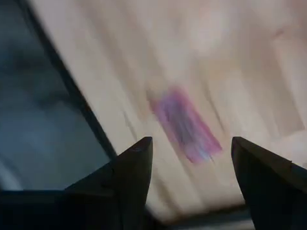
**Question:** Check whether the end effector's approach axis comes within 4 cm of the pink packet at x=185, y=127. Reply YES or NO.
**Answer:** NO

**Question:** After going 9 cm forward, am I still short of the pink packet at x=185, y=127? Reply YES or NO.
**Answer:** YES

